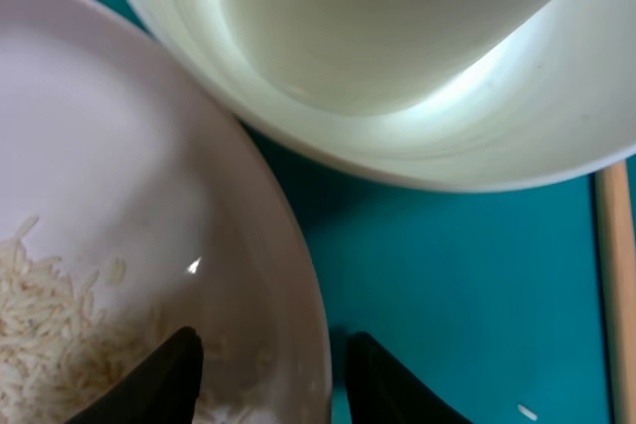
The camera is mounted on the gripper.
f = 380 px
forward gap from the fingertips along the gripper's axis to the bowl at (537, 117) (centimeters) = 1.5
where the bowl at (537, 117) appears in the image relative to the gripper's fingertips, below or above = above
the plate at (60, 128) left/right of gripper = left
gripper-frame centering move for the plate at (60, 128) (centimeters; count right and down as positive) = [-5.3, -4.9]
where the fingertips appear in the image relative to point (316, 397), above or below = above
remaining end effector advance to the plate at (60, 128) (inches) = 0.9
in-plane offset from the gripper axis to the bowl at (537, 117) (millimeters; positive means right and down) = [59, -54]
